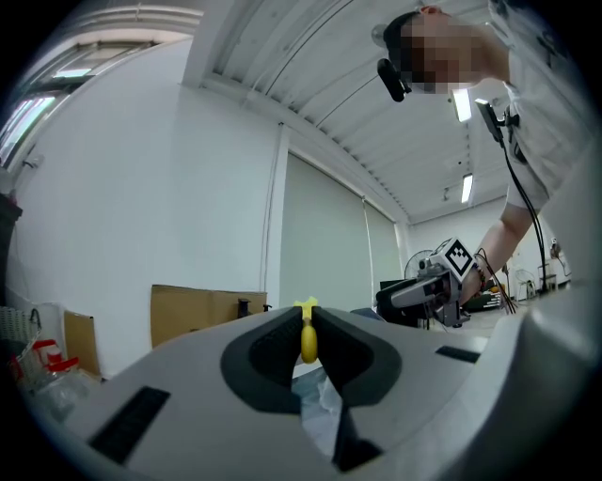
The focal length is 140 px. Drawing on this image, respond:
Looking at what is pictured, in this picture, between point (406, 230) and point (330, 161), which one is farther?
point (406, 230)

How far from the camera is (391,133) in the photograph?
5.216ft

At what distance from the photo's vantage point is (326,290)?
1.491 meters

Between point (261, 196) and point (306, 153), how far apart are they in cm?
114.0

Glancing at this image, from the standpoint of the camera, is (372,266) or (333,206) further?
(372,266)

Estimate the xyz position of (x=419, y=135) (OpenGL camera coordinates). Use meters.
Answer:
(1.737, 1.558, -1.495)

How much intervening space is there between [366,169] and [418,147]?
3.244ft

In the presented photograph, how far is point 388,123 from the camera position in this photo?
56.76 inches

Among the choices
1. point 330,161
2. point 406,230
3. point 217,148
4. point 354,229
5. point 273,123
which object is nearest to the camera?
point 217,148

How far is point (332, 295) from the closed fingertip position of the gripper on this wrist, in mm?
1566

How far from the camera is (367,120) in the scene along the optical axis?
1.460 metres

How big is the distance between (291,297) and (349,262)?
1009 mm

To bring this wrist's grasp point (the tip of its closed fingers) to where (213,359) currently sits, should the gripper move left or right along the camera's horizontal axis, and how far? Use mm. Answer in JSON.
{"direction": "left", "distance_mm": 42}

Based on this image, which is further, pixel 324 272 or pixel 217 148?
pixel 324 272

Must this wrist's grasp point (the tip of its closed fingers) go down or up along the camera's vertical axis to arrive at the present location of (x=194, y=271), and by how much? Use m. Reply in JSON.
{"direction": "down", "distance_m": 0.121}

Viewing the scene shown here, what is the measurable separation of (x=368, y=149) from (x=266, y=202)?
1973mm

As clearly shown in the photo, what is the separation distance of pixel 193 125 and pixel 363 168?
8.294 ft

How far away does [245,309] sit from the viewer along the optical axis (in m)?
0.641

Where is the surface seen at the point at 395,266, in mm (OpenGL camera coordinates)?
(2201, -662, -3027)

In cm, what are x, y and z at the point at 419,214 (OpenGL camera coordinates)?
(365.8, 76.3, -370.6)

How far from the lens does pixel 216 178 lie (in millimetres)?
819

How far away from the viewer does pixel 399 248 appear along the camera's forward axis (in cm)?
346.7

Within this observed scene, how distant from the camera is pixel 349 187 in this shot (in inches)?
91.14

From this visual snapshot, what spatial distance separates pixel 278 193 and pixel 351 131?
154.7cm

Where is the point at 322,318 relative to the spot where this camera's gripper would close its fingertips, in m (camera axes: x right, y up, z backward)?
(0.005, -0.001, 0.021)

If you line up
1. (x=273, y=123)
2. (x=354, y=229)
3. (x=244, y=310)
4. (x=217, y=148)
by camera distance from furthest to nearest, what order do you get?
(x=354, y=229) > (x=273, y=123) > (x=217, y=148) > (x=244, y=310)

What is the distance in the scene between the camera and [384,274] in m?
2.525
